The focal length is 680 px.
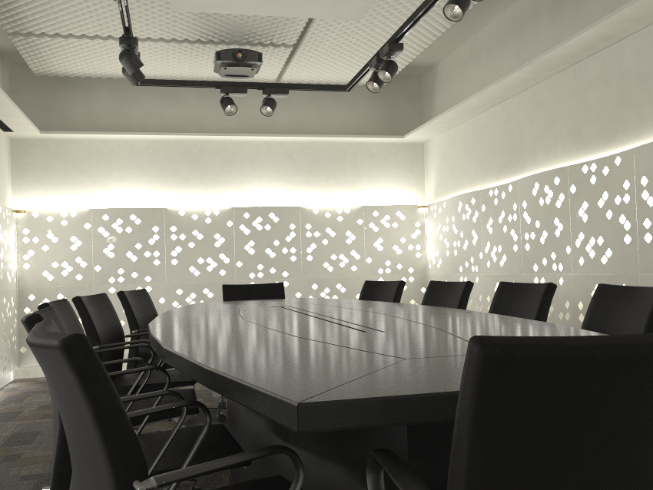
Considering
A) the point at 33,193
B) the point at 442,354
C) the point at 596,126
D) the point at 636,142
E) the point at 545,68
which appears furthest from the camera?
the point at 33,193

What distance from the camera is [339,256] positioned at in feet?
20.9

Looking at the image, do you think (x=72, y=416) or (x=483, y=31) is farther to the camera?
(x=483, y=31)

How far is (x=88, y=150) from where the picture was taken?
5.90 m

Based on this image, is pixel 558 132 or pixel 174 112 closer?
pixel 558 132

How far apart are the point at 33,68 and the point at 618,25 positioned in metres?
4.27

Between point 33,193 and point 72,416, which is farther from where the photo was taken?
point 33,193

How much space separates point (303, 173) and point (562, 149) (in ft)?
8.70

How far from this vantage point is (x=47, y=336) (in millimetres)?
1014

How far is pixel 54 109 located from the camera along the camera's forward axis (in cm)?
585

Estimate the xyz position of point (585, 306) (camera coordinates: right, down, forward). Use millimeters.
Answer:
(1497, 354, 3945)

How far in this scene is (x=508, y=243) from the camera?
190 inches

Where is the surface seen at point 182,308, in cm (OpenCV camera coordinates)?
(-74, 33, 351)

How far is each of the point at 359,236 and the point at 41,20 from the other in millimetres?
3149

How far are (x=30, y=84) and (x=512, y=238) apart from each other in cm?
419

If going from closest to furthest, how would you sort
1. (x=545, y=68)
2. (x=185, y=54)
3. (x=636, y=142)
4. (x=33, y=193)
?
(x=636, y=142)
(x=545, y=68)
(x=185, y=54)
(x=33, y=193)

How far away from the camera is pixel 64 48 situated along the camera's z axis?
4922 mm

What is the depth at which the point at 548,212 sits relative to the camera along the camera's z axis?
4312mm

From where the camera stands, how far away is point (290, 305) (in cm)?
347

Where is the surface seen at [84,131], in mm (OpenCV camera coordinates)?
(-2016, -942, 5673)

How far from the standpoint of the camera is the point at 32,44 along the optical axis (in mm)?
4840

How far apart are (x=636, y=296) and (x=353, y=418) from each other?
147 cm

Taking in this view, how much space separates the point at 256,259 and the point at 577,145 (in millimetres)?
2968
